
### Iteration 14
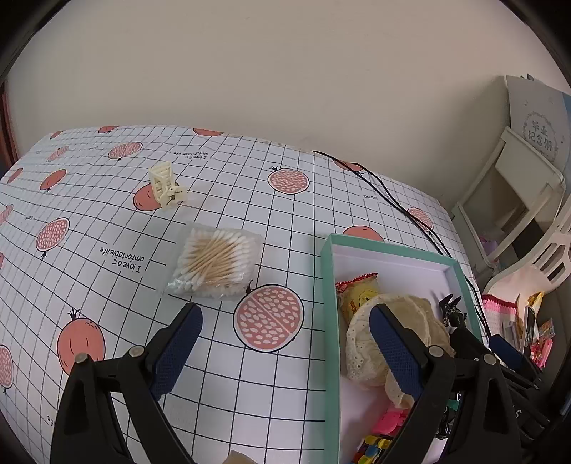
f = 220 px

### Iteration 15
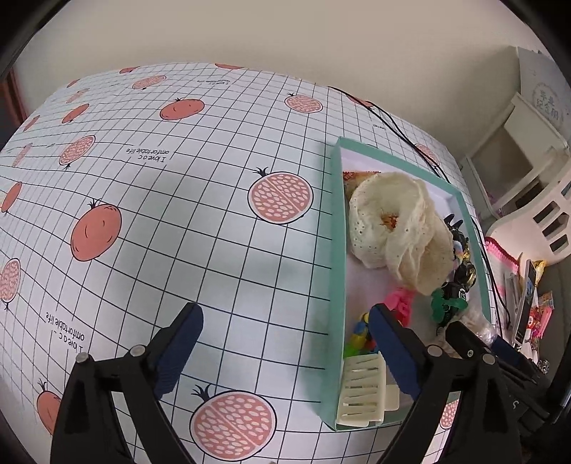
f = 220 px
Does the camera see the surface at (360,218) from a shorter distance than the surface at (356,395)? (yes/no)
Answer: no
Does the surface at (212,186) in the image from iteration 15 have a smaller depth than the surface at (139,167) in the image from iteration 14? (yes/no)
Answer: yes
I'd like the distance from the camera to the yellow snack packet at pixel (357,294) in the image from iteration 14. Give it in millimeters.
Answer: 199
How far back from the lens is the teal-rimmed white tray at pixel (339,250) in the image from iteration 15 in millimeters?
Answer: 178
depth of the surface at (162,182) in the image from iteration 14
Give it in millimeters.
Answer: 218
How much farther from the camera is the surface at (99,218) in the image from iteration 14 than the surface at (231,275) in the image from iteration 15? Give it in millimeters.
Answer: 40
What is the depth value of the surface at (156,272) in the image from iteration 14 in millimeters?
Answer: 195
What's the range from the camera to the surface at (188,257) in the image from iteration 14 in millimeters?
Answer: 189
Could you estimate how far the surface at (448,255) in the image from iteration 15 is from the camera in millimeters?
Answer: 166
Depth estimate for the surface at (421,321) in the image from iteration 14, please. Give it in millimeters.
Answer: 131
